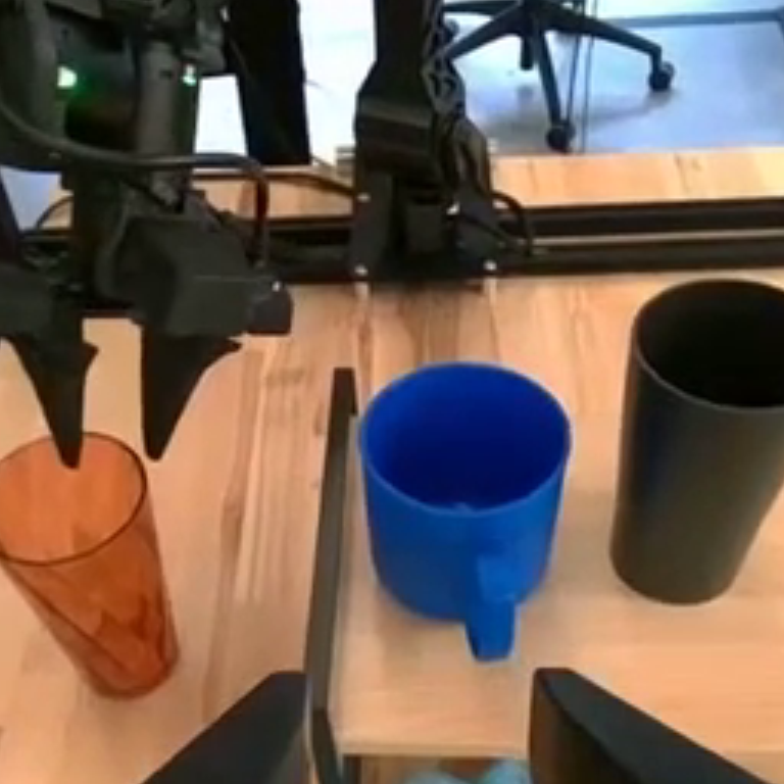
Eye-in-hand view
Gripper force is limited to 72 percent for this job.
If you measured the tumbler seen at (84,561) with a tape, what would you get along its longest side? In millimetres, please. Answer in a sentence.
The real-world length of the tumbler seen at (84,561) comes to approximately 148 millimeters.

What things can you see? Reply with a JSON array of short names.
["translucent orange cup", "blue mug", "black cup", "black robot gripper", "wooden table", "wheeled chair base"]

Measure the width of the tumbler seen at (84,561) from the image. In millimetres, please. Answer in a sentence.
The width across the tumbler seen at (84,561) works out to 78 millimeters.

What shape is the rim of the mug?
The mug's rim is round.

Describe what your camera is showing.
Three drinking vessels, one see-through orange, one blue with a handle and one black, stand on light wooden surfaces near black robot arm parts, with a wheeled chair base in the background.

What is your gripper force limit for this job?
72 percent

